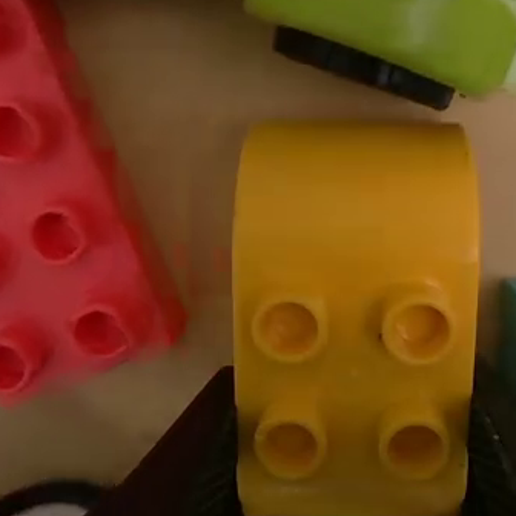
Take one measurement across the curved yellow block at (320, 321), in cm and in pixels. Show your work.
True span ≈ 3.1 cm
Edges: (234, 321), (476, 321)
Apparent span = 476 − 234 = 242 px
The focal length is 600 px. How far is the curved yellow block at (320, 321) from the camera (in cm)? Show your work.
Distance from the camera = focal length × true span ÷ apparent span = 600 × 3.1 ÷ 242 = 7.7 cm
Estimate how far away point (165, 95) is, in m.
0.098
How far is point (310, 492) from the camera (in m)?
0.081
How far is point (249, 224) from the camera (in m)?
0.077
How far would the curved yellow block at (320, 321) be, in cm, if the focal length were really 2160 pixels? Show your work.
Distance from the camera = focal length × true span ÷ apparent span = 2160 × 3.1 ÷ 242 = 27.7 cm
